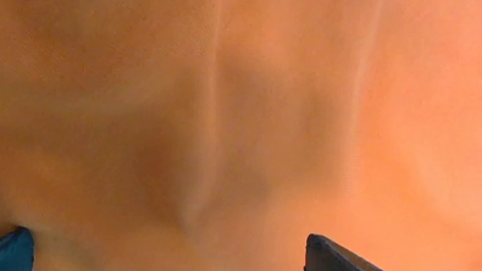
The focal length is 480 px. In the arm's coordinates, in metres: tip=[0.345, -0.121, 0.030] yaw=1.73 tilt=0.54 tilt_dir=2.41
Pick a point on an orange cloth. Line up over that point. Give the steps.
Orange cloth: at (175, 82)
Where the gripper would land: (144, 210)
Gap right in the image ~ 0.011 m
Gap up in the image ~ 0.045 m
Image right, in the arm's axes = (cos(yaw), sin(yaw)) = (cos(1.73), sin(1.73)) = (-0.159, 0.987)
Image up, in the arm's axes = (-sin(yaw), cos(yaw)) = (-0.987, -0.159)
Move = gap right * image right + gap up * image up = 0.011 * (-0.159, 0.987) + 0.045 * (-0.987, -0.159) = (-0.046, 0.004) m
Goal = tip + move = (0.345, -0.121) + (-0.046, 0.004) = (0.299, -0.117) m
Length of the move = sqrt((-0.046)**2 + 0.004**2) = 0.046 m
Lined up to begin with (within 0.02 m)? 0.046 >= 0.02, so no
